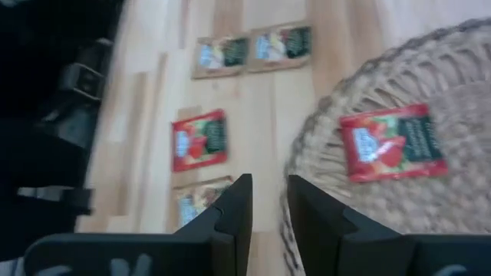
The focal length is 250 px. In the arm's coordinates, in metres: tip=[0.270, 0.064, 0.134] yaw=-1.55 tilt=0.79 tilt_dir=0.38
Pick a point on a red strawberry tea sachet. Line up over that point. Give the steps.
Red strawberry tea sachet: pixel (391, 144)
Spot straight below the gripper: (309, 210)
Error right in the picture ≈ 0.079 m
Error up in the picture ≈ 0.055 m
Picture right, in the arm's axes = (cos(yaw), sin(yaw)) = (cos(-1.55), sin(-1.55)) = (0.021, -1.000)
Picture up, in the arm's axes = (-sin(yaw), cos(yaw)) = (1.000, 0.021)
Move = error right · picture right + error up · picture up = 0.079 · (0.021, -1.000) + 0.055 · (1.000, 0.021) = (0.057, -0.078) m
New position = tip + move = (0.270, 0.064) + (0.057, -0.078) = (0.327, -0.014) m
Distance to move = √(0.057² + (-0.078)²) = 0.097 m
Lined up already (within 0.02 m)? 0.097 ≥ 0.02, so no
